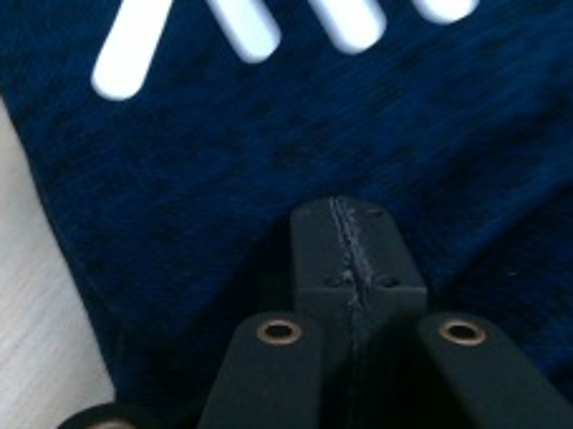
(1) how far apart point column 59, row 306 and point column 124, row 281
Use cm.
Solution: Somewhere around 4.1 centimetres.
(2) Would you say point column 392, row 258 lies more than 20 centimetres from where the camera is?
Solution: no
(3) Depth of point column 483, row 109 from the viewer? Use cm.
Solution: Roughly 11.4 centimetres from the viewpoint.
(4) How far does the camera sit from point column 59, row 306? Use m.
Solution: I'd say 0.131 metres.
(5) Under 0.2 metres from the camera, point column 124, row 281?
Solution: yes
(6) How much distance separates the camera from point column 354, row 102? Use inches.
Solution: Looks like 4.6 inches.
